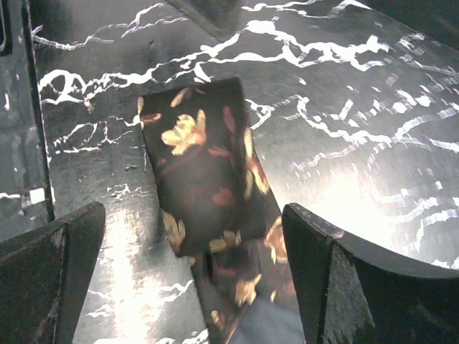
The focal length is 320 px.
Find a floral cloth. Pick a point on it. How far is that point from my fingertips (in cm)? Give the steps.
Where the fingertips would meet: at (191, 209), depth ~ 14.9 cm
Floral cloth: at (220, 208), depth ~ 17.8 cm
Forward = object depth - fingertip depth = 17.8 - 14.9 = 2.9 cm
Right of the fingertips ~ 1.4 cm
Down from the fingertips ~ 0.3 cm
Distance = sqrt(forward**2 + right**2 + down**2) = sqrt(2.9**2 + 1.4**2 + 0.3**2) = 3.2 cm
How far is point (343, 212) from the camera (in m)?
0.244
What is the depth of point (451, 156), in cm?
25.3
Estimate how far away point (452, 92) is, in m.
0.260
